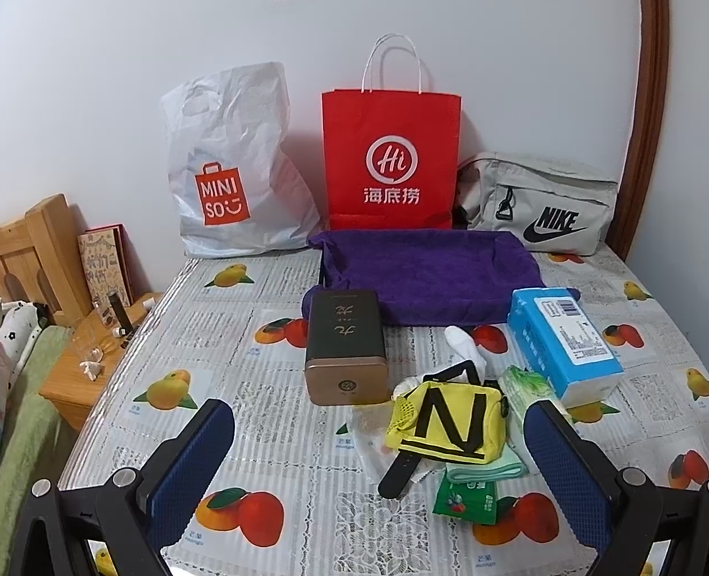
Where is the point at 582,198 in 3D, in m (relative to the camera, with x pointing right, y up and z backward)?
(0.443, 0.182, -0.560)

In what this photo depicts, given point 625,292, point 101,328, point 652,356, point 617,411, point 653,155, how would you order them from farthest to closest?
point 101,328 > point 653,155 > point 625,292 > point 652,356 > point 617,411

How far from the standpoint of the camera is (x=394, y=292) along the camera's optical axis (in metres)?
0.50

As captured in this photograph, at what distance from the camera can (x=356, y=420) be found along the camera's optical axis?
0.33 metres

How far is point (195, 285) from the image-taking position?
0.54 meters

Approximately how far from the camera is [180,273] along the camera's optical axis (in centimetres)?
57.1

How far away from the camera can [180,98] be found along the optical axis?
432 mm

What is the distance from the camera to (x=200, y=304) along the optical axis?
0.50 m

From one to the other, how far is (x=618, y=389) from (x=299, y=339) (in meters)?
0.42

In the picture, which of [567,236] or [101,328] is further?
[101,328]

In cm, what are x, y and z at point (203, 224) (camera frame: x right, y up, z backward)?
(-25.8, 11.0, -54.7)

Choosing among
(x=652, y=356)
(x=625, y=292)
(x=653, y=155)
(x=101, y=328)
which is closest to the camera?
(x=652, y=356)

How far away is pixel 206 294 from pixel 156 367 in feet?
0.52

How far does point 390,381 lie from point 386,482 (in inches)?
5.05

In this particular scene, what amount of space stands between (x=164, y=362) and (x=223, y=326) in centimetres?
9.9

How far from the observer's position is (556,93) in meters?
0.57

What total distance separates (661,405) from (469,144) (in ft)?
1.95

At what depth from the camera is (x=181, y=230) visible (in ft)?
1.92

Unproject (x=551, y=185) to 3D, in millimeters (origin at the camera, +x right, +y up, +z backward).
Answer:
(368, 200, -561)

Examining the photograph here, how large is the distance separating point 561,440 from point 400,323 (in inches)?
14.32

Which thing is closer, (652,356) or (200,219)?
(652,356)

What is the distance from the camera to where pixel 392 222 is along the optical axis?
61.9 centimetres

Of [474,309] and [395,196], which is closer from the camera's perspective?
[474,309]
